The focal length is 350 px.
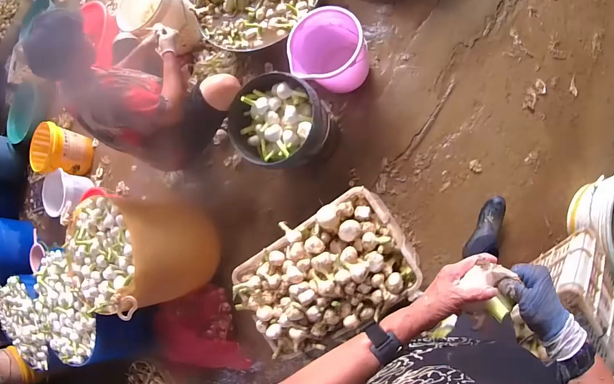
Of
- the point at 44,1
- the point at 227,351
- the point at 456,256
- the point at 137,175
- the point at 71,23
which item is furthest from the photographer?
the point at 44,1

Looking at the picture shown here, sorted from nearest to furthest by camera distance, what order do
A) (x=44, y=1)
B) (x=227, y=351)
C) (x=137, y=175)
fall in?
(x=227, y=351), (x=137, y=175), (x=44, y=1)

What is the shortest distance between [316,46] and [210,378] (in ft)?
4.813

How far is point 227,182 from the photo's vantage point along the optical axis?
53.82 inches

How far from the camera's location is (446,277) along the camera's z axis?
1.384ft

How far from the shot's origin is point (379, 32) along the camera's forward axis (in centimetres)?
120.3

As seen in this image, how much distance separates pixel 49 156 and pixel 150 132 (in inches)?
32.95

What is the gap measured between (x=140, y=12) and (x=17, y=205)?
183.1cm

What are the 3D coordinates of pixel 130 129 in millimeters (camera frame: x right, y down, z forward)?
(-535, -180, 955)

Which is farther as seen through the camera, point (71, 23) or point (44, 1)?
point (44, 1)

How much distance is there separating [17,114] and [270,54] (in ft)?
6.326

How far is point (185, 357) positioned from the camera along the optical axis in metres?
1.241

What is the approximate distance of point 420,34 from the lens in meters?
1.144

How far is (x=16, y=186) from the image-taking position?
191.8cm

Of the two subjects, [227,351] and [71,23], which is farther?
[227,351]

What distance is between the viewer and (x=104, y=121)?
88.0 centimetres

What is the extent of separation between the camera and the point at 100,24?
1.479 meters

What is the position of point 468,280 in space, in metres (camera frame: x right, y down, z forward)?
(0.217, 0.123, 0.422)

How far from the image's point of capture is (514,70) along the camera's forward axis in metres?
1.031

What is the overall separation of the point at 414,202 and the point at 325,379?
34.57 inches

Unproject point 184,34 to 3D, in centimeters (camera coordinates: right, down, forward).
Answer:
(-51.7, -66.8, 131.4)

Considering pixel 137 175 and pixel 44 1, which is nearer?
pixel 137 175

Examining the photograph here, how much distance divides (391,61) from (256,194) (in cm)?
70.7
